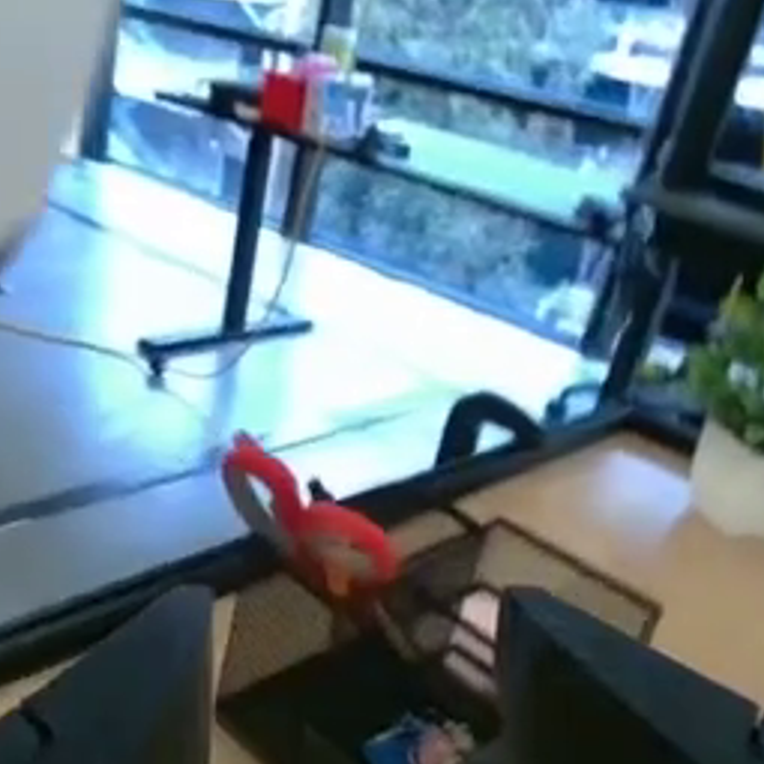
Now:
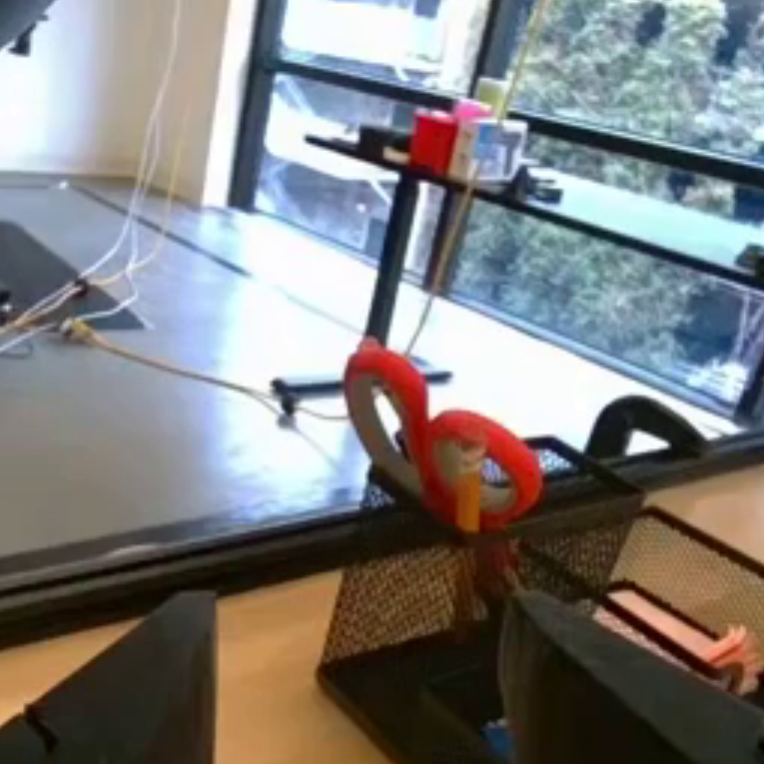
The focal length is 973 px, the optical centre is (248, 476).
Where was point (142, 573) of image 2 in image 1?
[43, 627]
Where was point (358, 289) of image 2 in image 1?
[218, 237]
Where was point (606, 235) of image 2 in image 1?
[453, 188]
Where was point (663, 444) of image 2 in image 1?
[510, 437]
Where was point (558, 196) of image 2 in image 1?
[407, 151]
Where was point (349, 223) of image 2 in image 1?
[203, 163]
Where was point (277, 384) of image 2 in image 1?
[143, 345]
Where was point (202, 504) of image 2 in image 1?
[76, 474]
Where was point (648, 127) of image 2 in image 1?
[490, 57]
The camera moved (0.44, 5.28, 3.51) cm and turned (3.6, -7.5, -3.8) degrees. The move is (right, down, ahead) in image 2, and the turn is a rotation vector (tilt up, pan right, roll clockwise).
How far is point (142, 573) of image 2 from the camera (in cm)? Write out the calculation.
Match in image 1: (43, 627)
Lens distortion: small
With the camera's turn undone = (43, 627) rotated by (-3.6, 7.5, 3.8) degrees = (160, 677)
Disparity in y = 677 − 573 = 104 px
Pixels from centre = 677 − 476 = 201 px
Depth = (focal length × move down − pixels from centre × move ahead) ÷ disparity = (973 × 5.28 − 201 × 3.51) ÷ 104 = (5137.44 − 705.51) ÷ 104 = 4431.93 ÷ 104 = 42.6 cm
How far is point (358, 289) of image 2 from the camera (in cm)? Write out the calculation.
Match in image 1: (218, 237)
Lens distortion: small
With the camera's turn undone = (218, 237) rotated by (-3.6, 7.5, 3.8) degrees = (359, 303)
Disparity in y = 303 − 289 = 14 px
Pixels from centre = 303 − 476 = -173 px
Depth = (focal length × move down − pixels from centre × move ahead) ÷ disparity = (973 × 5.28 − (-173) × 3.51) ÷ 14 = (5137.44 − (-607.23)) ÷ 14 = 5744.67 ÷ 14 = 410.3 cm
